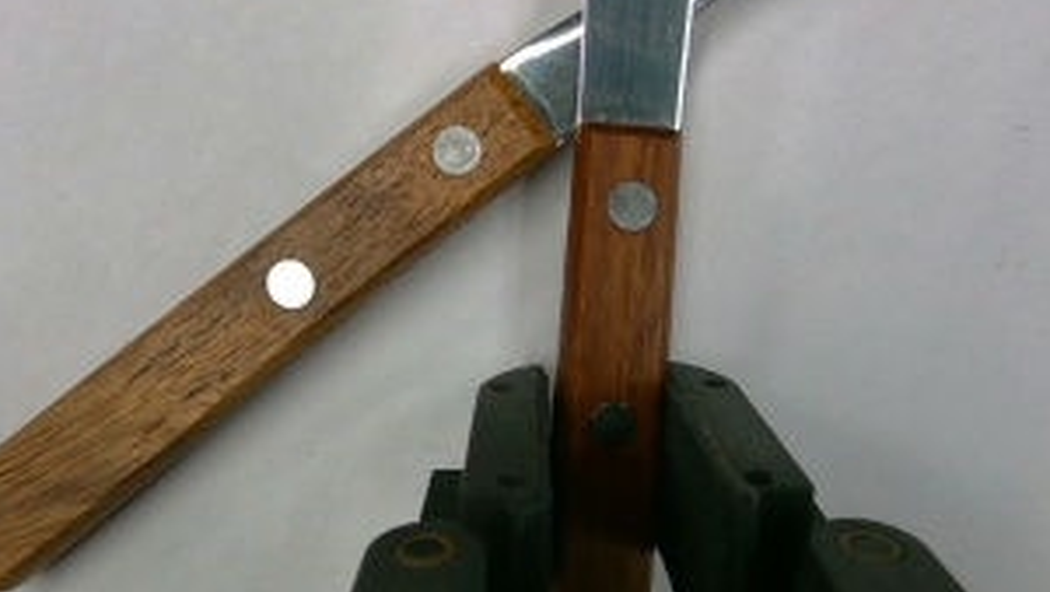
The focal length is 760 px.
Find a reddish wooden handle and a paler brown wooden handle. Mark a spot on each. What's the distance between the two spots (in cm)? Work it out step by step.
Reddish wooden handle: pixel (610, 376), depth: about 8.8 cm
Paler brown wooden handle: pixel (232, 324), depth: about 10.0 cm
Gap across the image: about 4.9 cm
Depth gap = 10.0 - 8.8 = 1.2 cm
Straight-line distance = sqrt(gap across the image^2 + depth gap^2) = sqrt(4.9^2 + 1.2^2) = 5.0 cm
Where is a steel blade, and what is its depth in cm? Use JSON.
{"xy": [638, 36], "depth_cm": 8.6}
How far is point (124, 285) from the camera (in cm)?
10.7
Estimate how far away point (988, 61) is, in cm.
10.4
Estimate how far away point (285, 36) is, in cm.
10.4
